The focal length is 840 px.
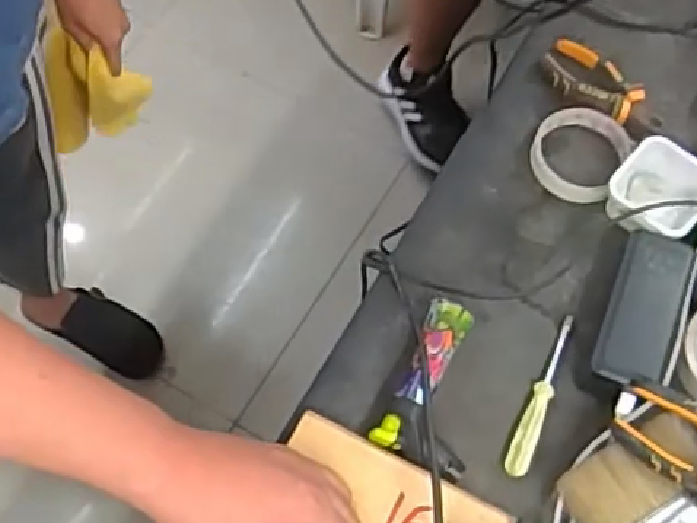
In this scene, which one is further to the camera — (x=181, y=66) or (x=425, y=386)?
(x=181, y=66)

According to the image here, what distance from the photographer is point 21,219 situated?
3.668 feet

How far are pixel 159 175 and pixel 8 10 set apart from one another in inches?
38.67

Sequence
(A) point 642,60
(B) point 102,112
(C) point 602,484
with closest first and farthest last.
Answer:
(C) point 602,484 → (A) point 642,60 → (B) point 102,112

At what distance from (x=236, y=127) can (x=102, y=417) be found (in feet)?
4.283

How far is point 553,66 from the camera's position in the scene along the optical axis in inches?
30.43

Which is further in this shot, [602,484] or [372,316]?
[372,316]

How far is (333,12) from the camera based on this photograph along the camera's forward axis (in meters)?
1.788

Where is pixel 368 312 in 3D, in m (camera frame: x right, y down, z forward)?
(0.016, 0.041, 0.674)

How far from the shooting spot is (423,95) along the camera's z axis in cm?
153.9

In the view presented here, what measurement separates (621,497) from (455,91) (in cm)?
105.9

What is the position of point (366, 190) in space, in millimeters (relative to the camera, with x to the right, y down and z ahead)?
(35, -136, 1616)

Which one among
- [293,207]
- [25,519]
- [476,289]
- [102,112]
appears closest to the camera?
[476,289]

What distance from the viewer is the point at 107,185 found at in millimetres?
1698

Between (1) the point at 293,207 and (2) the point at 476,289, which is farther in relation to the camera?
(1) the point at 293,207

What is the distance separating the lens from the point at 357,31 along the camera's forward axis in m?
1.739

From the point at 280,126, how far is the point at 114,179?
0.352 meters

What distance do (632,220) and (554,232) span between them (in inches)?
2.69

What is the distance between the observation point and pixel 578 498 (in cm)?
56.2

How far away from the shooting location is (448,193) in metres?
0.738

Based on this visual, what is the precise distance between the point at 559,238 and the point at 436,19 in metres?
1.005

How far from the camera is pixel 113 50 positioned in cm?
93.8

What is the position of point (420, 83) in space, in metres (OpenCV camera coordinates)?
(0.130, -0.318, 1.523)
